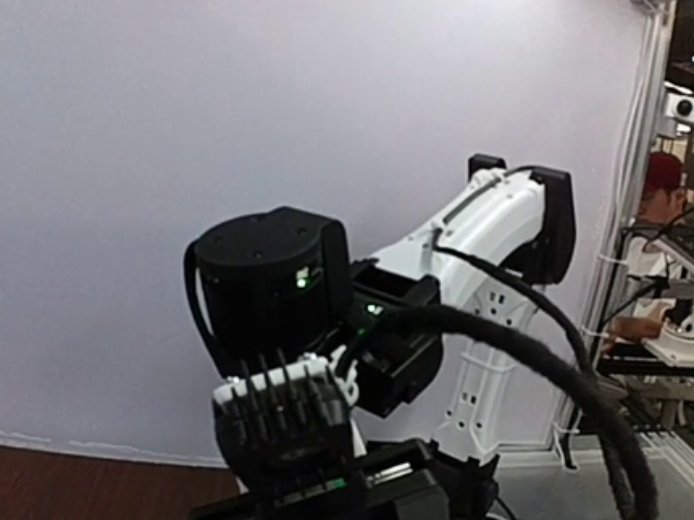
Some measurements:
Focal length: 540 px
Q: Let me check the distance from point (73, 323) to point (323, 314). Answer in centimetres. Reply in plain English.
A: Point (73, 323) and point (323, 314) are 58.1cm apart.
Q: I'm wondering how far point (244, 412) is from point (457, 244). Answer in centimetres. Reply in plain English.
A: As the crow flies, point (457, 244) to point (244, 412) is 26.3cm.
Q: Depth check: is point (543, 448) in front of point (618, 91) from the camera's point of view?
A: nope
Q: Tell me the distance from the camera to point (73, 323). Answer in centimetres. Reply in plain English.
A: The distance from the camera to point (73, 323) is 68.9cm.
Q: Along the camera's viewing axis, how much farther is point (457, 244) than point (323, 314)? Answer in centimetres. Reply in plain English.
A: Point (457, 244) sits deeper in the scene than point (323, 314), by 12.5cm.
